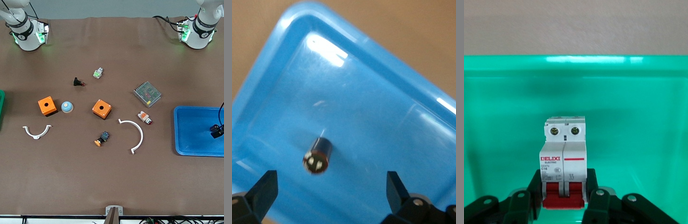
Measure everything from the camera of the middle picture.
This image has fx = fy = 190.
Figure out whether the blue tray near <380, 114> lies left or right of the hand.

right

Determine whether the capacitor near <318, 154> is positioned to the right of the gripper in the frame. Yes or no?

no

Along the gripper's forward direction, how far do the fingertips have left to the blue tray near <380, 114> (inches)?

3.3 in

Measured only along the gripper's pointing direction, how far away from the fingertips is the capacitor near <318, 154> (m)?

0.047 m

